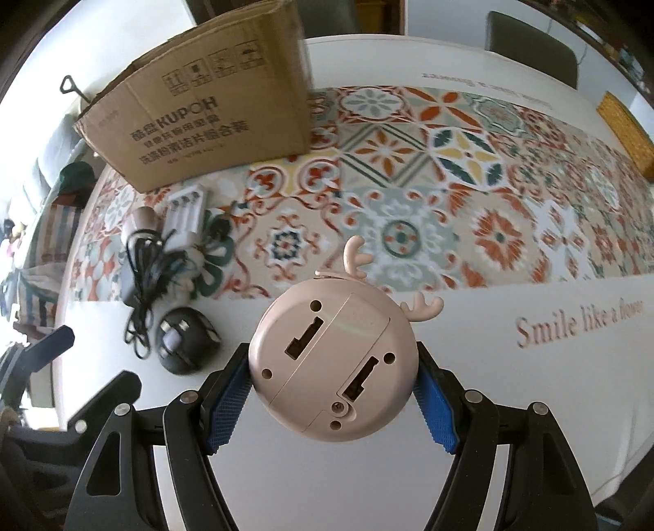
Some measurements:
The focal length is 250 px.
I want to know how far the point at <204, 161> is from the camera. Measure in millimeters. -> Looks like 213 mm.
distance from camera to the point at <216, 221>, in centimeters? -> It's about 20.8 cm away.
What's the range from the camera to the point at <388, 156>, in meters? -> The camera is 0.216 m from the point at <388, 156>.
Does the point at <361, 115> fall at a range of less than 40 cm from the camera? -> Yes.
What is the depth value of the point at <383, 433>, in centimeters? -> Looks like 14.6 cm.
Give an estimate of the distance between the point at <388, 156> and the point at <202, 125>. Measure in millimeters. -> Looks like 174 mm.
